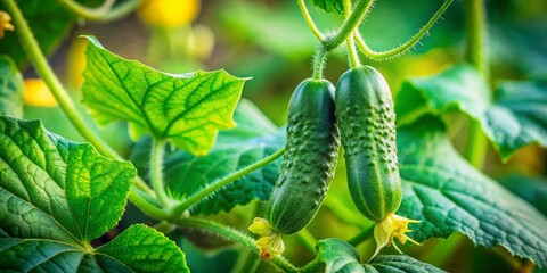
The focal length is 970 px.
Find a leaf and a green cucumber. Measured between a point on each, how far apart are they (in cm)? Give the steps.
Leaf: at (160, 99), depth ≈ 65.7 cm
Green cucumber: at (369, 141), depth ≈ 58.0 cm
Difference in the image plane ≈ 13.7 cm
Depth difference = 65.7 - 58.0 = 7.7 cm
Total distance = √(difference in the image plane² + depth difference²) = √(13.7² + 7.7²) = 15.7 cm
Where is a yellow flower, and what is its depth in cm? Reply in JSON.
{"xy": [392, 232], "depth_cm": 58.3}
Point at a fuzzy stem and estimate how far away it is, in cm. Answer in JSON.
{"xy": [225, 182], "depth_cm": 64.4}
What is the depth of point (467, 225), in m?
0.67
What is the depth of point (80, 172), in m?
0.59
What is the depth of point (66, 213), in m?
0.59
